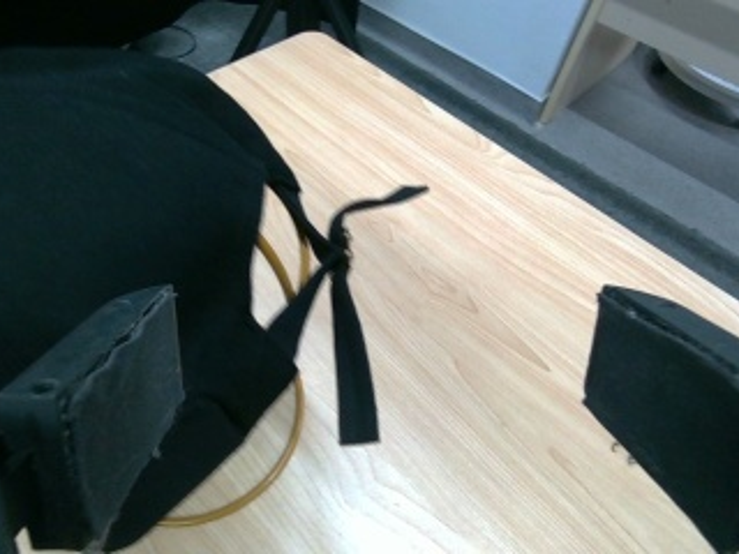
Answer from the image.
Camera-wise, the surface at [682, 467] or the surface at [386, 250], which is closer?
surface at [682, 467]
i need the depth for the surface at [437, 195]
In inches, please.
19.7
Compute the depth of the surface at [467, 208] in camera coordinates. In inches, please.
19.4
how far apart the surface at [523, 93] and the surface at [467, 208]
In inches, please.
47.8
